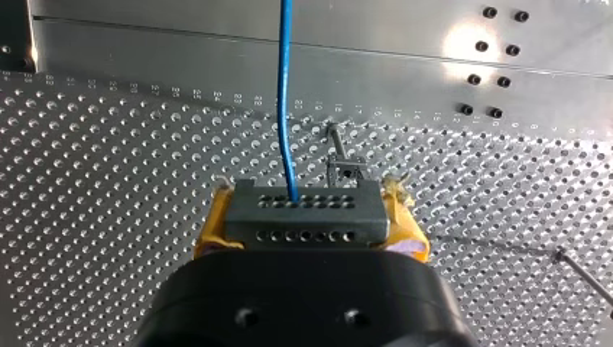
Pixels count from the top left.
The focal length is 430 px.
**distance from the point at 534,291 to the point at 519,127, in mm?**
Approximately 221 mm.

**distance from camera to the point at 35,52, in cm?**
Approximately 43.2 cm.

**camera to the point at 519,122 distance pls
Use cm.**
Approximately 45.8 cm.

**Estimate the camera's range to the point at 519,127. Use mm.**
Approximately 460 mm.

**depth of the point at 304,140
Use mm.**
Approximately 469 mm.

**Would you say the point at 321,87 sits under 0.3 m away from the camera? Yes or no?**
No.

